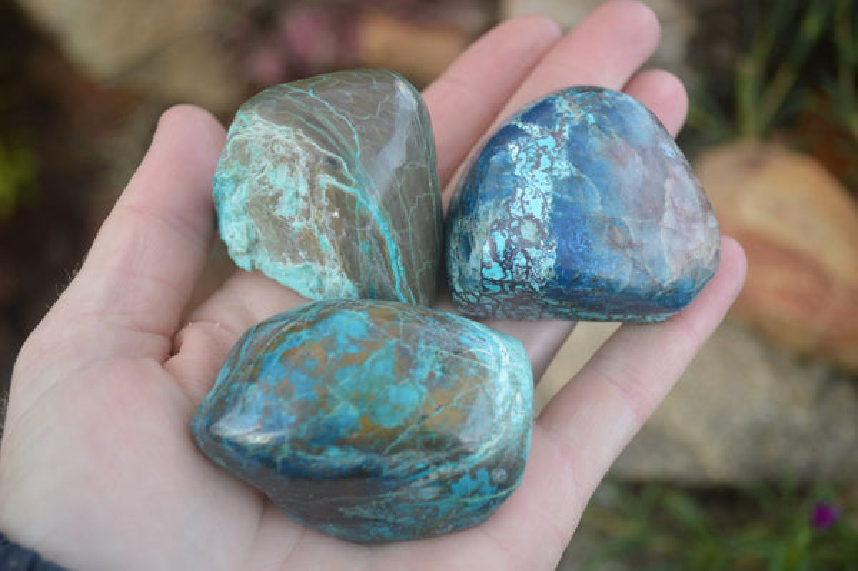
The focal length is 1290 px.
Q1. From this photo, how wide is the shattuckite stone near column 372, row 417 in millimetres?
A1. about 62 mm

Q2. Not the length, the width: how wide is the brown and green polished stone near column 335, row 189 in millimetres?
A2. about 51 mm

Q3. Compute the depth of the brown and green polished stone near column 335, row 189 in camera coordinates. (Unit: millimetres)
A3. about 267 mm

